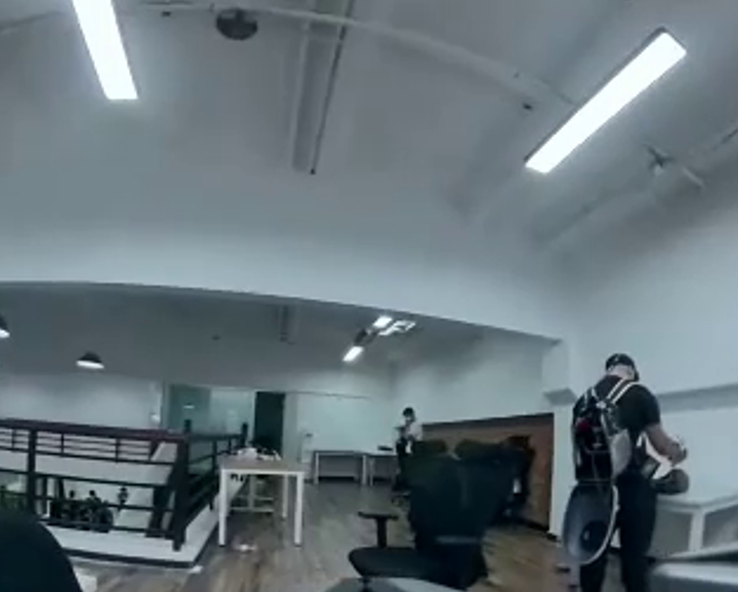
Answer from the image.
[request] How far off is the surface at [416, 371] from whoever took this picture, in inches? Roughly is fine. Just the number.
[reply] 214
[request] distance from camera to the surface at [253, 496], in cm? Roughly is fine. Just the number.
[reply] 389
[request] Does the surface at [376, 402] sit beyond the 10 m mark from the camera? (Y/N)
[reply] N.
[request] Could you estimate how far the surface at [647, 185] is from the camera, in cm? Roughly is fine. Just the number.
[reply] 277
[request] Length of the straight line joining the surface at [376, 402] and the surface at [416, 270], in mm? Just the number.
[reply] 2523
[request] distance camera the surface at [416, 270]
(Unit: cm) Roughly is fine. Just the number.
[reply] 332
